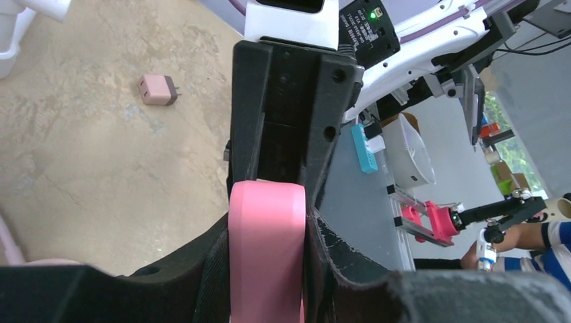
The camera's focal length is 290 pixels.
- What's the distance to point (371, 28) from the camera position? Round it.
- roughly 0.24 meters
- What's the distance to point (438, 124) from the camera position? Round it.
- roughly 3.01 meters
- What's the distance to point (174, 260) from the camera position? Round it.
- roughly 0.08 meters
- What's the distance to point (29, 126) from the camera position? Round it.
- roughly 0.32 meters
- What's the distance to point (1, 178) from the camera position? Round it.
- roughly 0.28 meters
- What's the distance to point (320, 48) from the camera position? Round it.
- roughly 0.17 meters
